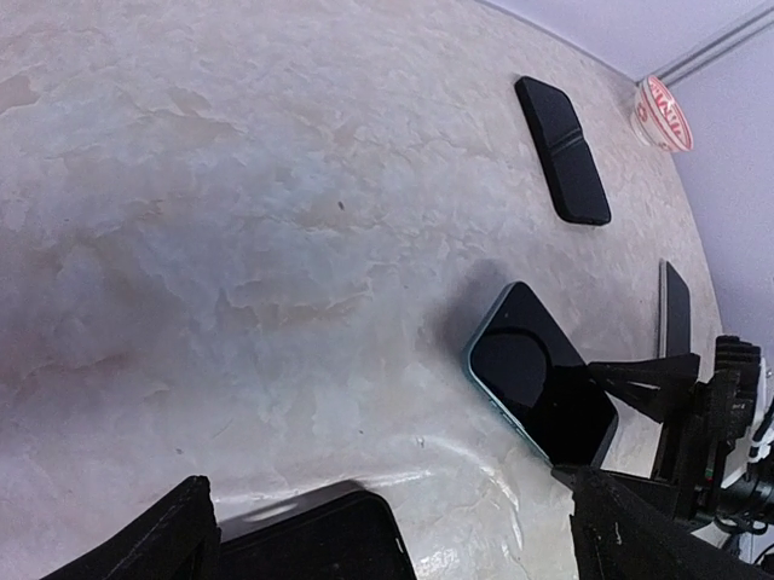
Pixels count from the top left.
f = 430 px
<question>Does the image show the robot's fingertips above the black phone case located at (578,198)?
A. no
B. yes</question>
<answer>A. no</answer>
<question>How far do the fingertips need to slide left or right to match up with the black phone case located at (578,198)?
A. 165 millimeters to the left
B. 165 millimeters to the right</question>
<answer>B. 165 millimeters to the right</answer>
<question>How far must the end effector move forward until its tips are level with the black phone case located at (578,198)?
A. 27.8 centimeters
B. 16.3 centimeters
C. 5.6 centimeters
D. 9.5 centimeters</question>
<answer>A. 27.8 centimeters</answer>
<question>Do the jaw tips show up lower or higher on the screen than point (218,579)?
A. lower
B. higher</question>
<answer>B. higher</answer>
